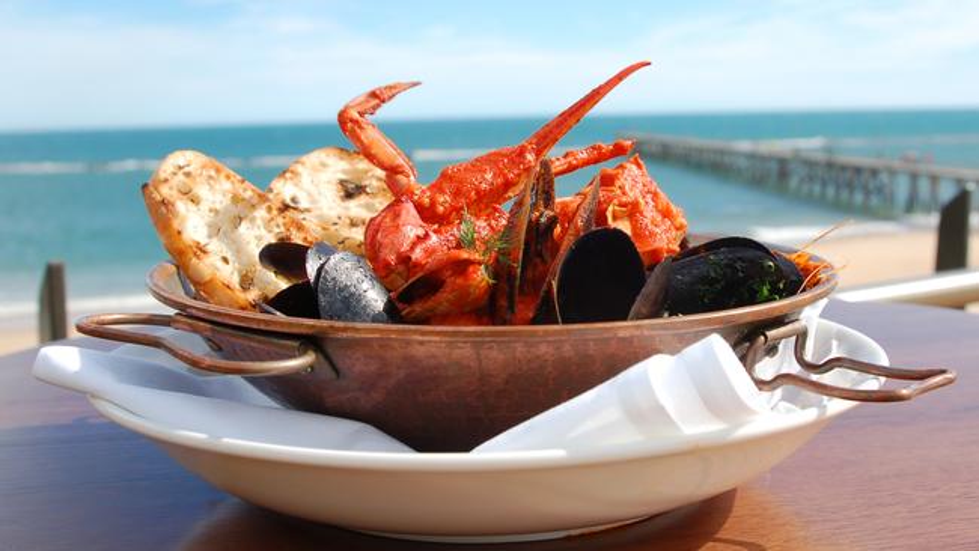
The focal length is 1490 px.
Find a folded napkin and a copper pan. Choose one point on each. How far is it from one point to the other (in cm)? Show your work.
Folded napkin: at (558, 428), depth ≈ 54.9 cm
Copper pan: at (457, 360), depth ≈ 56.1 cm
Offset across the image ≈ 4.5 cm
Depth offset = 56.1 - 54.9 = 1.2 cm
Total distance = √(offset across the image² + depth offset²) = √(4.5² + 1.2²) = 4.7 cm
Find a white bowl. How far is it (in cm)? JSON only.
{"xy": [502, 477], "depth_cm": 53.9}
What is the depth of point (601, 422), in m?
0.546
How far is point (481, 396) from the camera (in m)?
0.578
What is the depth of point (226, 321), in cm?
58.6
